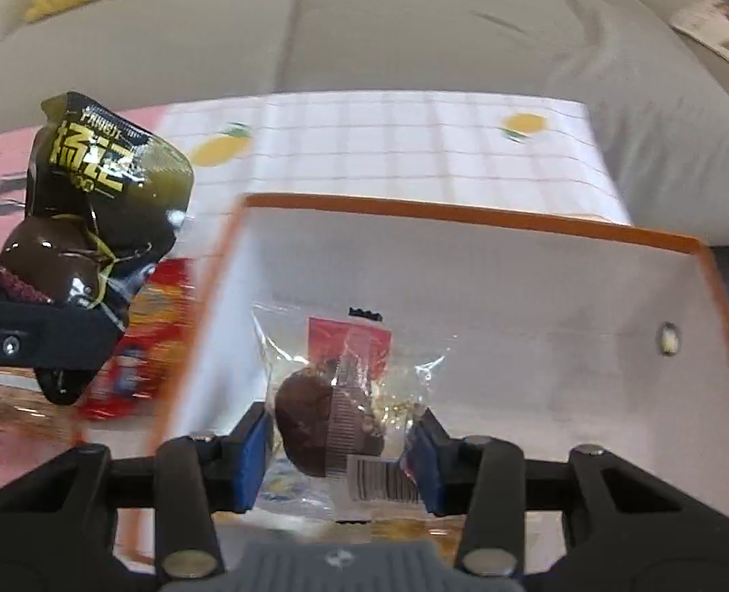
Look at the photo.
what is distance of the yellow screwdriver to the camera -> not in view
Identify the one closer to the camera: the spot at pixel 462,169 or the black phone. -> black phone not found
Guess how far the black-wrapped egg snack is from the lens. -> around 14.3 cm
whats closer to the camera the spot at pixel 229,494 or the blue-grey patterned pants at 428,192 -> no blue-grey patterned pants in view
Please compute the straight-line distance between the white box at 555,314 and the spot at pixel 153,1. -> around 86.2 cm
